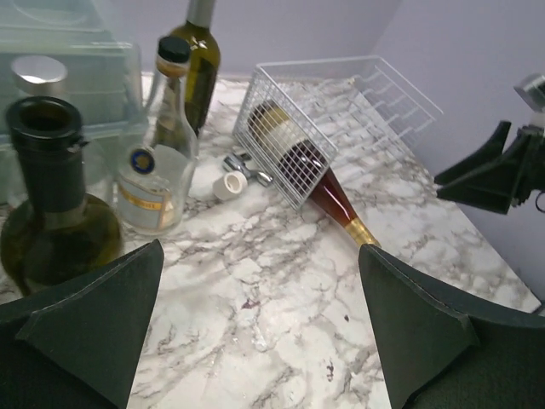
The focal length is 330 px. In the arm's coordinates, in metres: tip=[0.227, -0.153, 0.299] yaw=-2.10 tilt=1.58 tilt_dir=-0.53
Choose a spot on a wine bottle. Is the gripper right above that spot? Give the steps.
Wine bottle: at (61, 234)
Going straight down, the gripper lands at: (173, 391)
Offset right in the image ≈ -0.101 m
Offset up in the image ≈ 0.034 m
Image right, in the arm's axes = (cos(yaw), sin(yaw)) = (cos(-2.10), sin(-2.10)) = (-0.505, -0.863)
Image up, in the arm's axes = (-sin(yaw), cos(yaw)) = (0.863, -0.505)
Move = offset right × image right + offset up × image up = -0.101 × (-0.505, -0.863) + 0.034 × (0.863, -0.505) = (0.080, 0.070) m
New position = tip + move = (0.227, -0.153) + (0.080, 0.070) = (0.307, -0.083) m
Length of the move = √(0.080² + 0.070²) = 0.106 m
Lined up (within 0.02 m)? 0.106 ≥ 0.02, so no
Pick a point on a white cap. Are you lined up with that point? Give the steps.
White cap: at (232, 183)
Going straight down, the gripper lands at: (173, 391)
Offset right in the image ≈ 0.029 m
Offset up in the image ≈ 0.280 m
Image right, in the arm's axes = (cos(yaw), sin(yaw)) = (cos(-2.10), sin(-2.10)) = (-0.505, -0.863)
Image up, in the arm's axes = (-sin(yaw), cos(yaw)) = (0.863, -0.505)
Move = offset right × image right + offset up × image up = 0.029 × (-0.505, -0.863) + 0.280 × (0.863, -0.505) = (0.227, -0.166) m
New position = tip + move = (0.227, -0.153) + (0.227, -0.166) = (0.454, -0.319) m
Length of the move = √(0.227² + (-0.166)²) = 0.281 m
Lined up (within 0.02 m)? 0.281 ≥ 0.02, so no
